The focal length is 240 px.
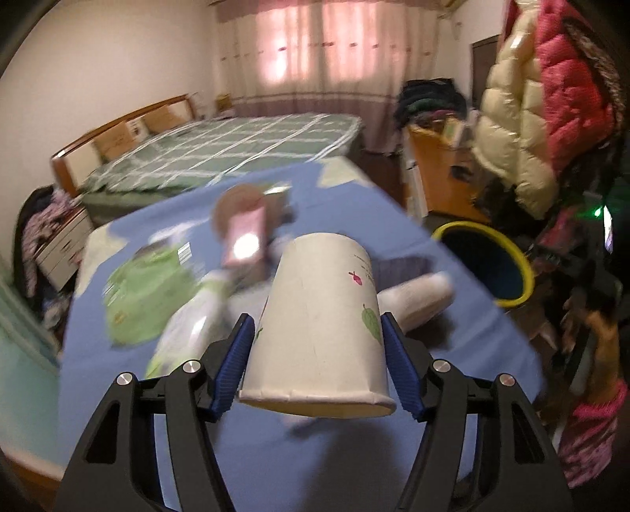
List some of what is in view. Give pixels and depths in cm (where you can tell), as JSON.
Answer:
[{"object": "yellow-rimmed dark bin", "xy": [486, 268], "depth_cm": 46.4}, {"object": "green bag", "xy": [146, 292], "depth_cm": 24.9}, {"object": "blue-clothed table", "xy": [90, 375]}, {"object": "white paper cup", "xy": [319, 323], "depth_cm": 9.0}]

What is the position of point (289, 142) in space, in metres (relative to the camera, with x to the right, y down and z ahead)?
(-0.139, -0.707, 1.340)

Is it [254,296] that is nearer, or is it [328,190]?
[254,296]

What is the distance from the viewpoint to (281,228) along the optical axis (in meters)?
0.369

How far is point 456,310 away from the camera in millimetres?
247

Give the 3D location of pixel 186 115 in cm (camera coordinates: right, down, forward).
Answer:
(-157.7, -180.9, 234.2)

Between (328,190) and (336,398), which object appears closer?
(336,398)

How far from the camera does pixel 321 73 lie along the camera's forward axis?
2338 millimetres

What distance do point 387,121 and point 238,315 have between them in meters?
2.996

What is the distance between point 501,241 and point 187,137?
8.024 feet

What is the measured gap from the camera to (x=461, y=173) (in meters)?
0.936

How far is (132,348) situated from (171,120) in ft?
9.098

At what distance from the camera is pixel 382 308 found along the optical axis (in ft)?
0.682

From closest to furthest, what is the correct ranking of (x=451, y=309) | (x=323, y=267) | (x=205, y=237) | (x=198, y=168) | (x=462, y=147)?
(x=323, y=267), (x=451, y=309), (x=205, y=237), (x=198, y=168), (x=462, y=147)

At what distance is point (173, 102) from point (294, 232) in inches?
120.55

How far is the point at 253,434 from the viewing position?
0.164 metres

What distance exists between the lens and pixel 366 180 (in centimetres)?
48.7

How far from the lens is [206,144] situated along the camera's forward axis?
1.563 meters
